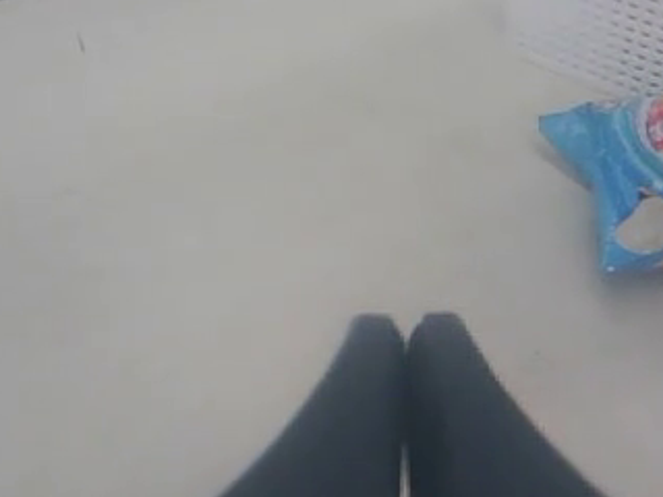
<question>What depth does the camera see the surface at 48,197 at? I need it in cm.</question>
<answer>Approximately 53 centimeters.</answer>
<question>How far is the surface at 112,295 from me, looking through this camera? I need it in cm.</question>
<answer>Approximately 49 centimeters.</answer>
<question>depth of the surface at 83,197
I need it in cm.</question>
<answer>Approximately 53 centimeters.</answer>
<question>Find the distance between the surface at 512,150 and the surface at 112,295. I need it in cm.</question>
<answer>Approximately 23 centimeters.</answer>
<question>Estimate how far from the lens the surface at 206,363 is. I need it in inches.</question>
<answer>Approximately 18 inches.</answer>
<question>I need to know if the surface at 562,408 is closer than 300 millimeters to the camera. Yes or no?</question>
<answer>No.</answer>
